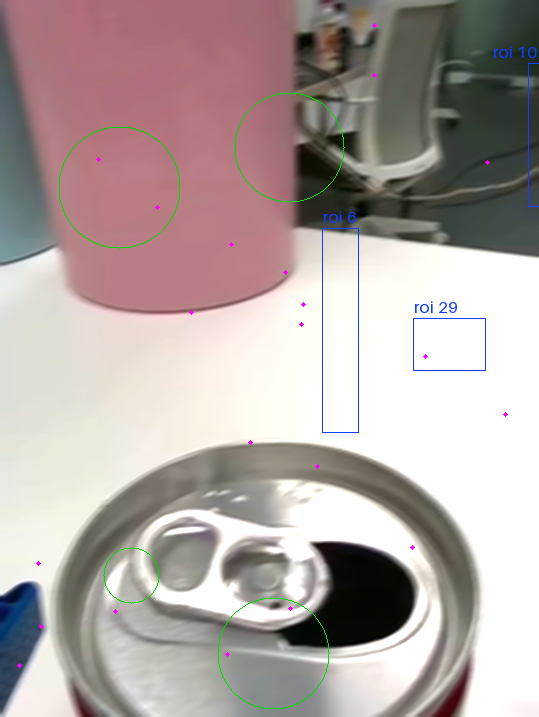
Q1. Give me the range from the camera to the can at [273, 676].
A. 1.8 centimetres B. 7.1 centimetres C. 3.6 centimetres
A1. B. 7.1 centimetres

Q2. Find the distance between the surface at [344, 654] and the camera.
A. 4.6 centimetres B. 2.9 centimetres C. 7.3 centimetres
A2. C. 7.3 centimetres

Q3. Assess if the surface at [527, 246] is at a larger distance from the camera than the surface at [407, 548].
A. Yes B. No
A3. A. Yes

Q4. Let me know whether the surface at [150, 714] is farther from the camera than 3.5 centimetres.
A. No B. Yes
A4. B. Yes

